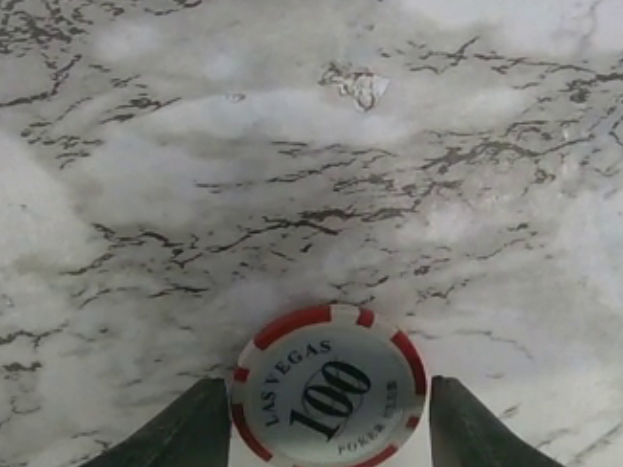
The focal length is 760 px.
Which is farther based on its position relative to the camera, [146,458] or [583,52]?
[583,52]

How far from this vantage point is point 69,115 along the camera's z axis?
133 mm

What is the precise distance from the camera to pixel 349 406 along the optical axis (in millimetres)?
150

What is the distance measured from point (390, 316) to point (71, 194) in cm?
6.6

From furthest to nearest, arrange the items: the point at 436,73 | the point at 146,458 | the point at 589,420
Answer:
1. the point at 589,420
2. the point at 436,73
3. the point at 146,458

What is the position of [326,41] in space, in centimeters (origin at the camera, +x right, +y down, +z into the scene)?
(0.3, -3.3, 13.4)

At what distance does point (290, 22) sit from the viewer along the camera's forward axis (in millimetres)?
132

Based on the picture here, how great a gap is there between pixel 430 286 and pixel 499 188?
24 mm

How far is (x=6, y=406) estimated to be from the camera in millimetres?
152

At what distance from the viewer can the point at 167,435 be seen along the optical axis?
11.0 cm

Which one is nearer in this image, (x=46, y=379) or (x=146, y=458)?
(x=146, y=458)

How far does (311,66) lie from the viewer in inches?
5.30

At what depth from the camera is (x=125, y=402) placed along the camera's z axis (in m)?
0.15

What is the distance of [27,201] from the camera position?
0.14 metres

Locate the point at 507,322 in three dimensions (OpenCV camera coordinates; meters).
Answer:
(0.042, 0.019, 0.158)

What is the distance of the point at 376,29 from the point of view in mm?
134

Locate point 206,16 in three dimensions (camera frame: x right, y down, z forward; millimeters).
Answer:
(-17, -36, 130)

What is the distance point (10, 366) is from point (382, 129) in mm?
85

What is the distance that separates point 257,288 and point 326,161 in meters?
0.03

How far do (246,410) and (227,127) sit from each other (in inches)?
2.18

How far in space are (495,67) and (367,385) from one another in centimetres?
6.6

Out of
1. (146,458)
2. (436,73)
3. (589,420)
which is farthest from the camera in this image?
(589,420)
